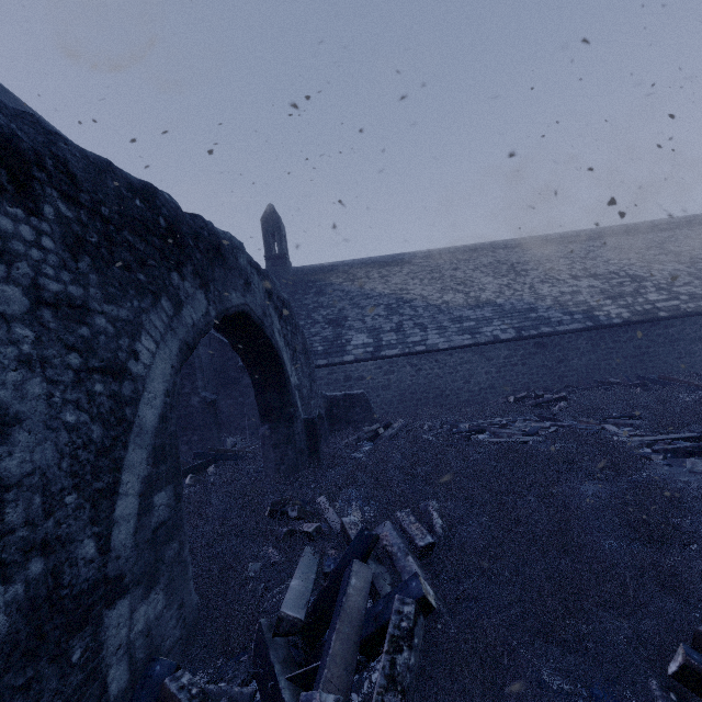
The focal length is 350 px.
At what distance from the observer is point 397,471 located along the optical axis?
724 cm

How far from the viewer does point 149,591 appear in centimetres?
273

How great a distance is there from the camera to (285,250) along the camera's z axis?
69.8 ft

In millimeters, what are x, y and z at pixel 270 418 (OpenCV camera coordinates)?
(-1813, 1517, 7895)

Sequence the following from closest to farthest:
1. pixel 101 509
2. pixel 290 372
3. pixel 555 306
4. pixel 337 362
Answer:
pixel 101 509
pixel 290 372
pixel 337 362
pixel 555 306

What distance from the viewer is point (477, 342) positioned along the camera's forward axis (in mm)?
14820

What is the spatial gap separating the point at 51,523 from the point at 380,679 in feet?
7.23

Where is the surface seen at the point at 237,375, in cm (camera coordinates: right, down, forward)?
(-488, 106, 1509)

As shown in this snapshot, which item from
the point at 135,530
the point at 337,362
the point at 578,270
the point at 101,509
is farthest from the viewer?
the point at 578,270

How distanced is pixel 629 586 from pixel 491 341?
1273 centimetres

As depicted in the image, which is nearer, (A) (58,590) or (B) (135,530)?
(A) (58,590)

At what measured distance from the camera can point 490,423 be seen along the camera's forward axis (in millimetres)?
11055

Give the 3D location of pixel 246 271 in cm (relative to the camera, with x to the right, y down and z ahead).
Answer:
(-174, -132, 582)

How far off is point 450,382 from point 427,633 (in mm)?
12608

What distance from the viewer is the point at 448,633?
8.61 ft

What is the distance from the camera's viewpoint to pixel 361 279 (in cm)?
1970

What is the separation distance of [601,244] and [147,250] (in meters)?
24.8

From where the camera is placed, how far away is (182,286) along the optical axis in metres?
3.82

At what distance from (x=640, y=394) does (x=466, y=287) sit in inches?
347

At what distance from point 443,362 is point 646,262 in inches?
522

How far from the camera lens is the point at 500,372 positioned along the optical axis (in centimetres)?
1495

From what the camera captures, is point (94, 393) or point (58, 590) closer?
point (58, 590)

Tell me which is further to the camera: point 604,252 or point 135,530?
point 604,252
